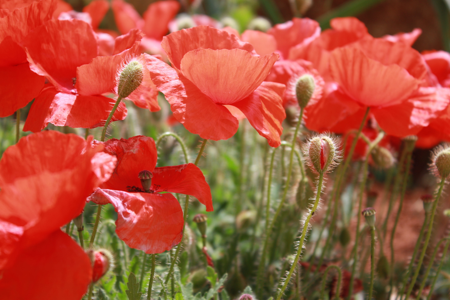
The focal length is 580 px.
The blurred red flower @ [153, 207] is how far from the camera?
27.3 cm

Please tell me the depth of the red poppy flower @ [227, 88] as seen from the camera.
30.5 cm

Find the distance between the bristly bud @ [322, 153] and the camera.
30.0 cm

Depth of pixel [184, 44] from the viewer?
31.8 cm

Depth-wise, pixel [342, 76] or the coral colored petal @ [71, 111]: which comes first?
The coral colored petal @ [71, 111]

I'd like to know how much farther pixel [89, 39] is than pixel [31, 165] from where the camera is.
8.4 cm

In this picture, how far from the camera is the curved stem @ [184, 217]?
32.7 cm

